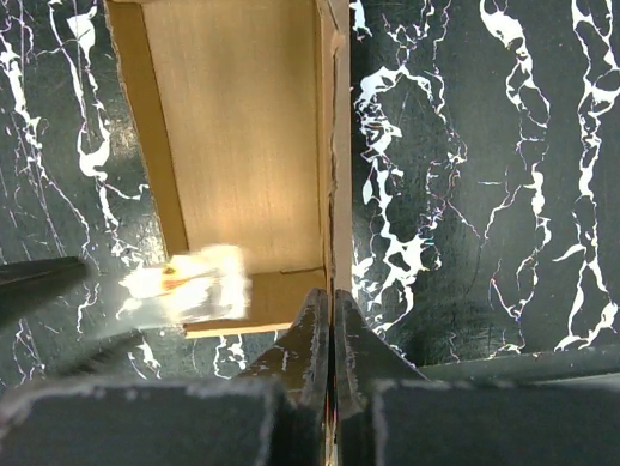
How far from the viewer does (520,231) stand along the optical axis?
316mm

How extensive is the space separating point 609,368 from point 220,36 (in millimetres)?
370

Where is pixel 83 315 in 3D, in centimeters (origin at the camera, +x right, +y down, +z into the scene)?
(-15.9, 5.8, 33.8)

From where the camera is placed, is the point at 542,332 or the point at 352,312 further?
the point at 542,332

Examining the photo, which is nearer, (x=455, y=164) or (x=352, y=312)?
(x=352, y=312)

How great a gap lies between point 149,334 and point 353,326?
272 millimetres

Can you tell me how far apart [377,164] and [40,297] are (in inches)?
8.06

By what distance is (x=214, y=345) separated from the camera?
1.133 ft

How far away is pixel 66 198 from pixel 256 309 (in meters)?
0.143

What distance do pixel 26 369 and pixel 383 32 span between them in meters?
0.341

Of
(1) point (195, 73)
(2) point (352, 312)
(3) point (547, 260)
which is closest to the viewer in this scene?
(2) point (352, 312)

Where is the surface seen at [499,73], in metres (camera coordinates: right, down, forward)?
(0.117, -0.098, 0.283)

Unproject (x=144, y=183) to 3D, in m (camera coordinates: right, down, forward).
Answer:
(-0.106, -0.031, 0.307)

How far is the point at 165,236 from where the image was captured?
0.958 ft

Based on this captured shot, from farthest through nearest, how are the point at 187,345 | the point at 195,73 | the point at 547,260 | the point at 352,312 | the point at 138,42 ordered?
the point at 187,345, the point at 547,260, the point at 195,73, the point at 138,42, the point at 352,312

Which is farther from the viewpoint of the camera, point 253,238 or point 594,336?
point 594,336

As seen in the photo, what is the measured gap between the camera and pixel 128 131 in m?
0.296

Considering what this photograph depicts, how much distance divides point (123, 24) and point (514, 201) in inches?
9.96

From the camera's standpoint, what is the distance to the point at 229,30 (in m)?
0.255

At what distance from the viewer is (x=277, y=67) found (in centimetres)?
26.6

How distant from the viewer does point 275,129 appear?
0.282m

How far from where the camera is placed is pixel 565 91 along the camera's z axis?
285 mm

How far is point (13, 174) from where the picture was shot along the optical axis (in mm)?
305
